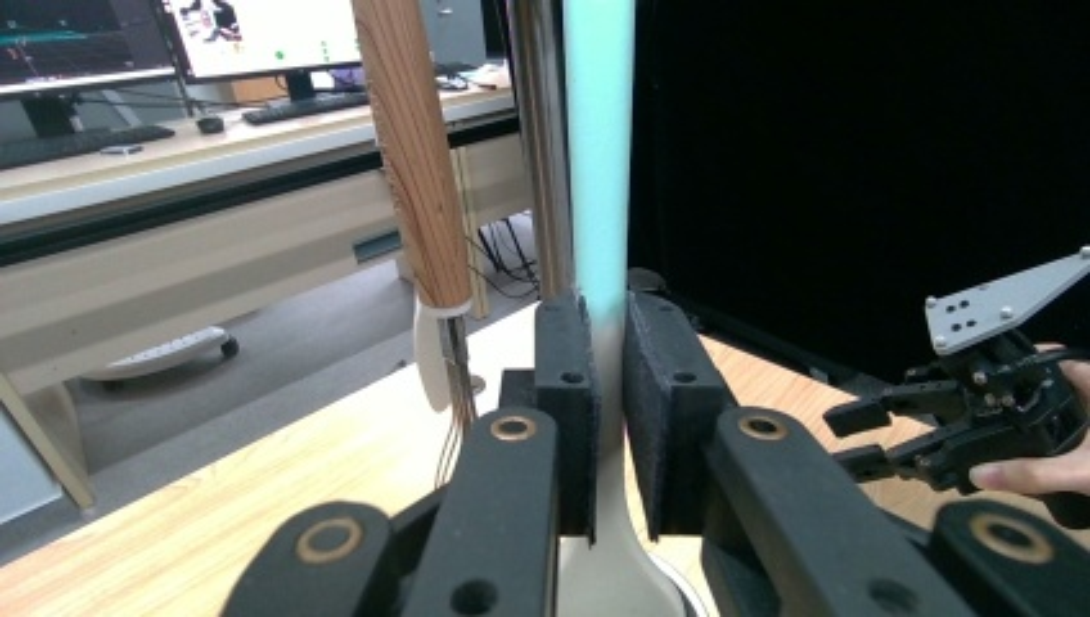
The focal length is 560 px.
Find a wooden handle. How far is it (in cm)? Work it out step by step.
Location: (399, 70)
Endpoints: (384, 158), (444, 146)
Apparent span = sqrt((444 - 384)^2 + (158 - 146)^2) = 61 px
Physical span: about 1.6 cm
Distance from the camera = focal length * physical span / apparent span = 560 * 1.6 / 61 = 14.7 cm
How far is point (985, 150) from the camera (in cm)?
90.4
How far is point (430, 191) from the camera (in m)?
0.151
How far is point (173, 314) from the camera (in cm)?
129.5
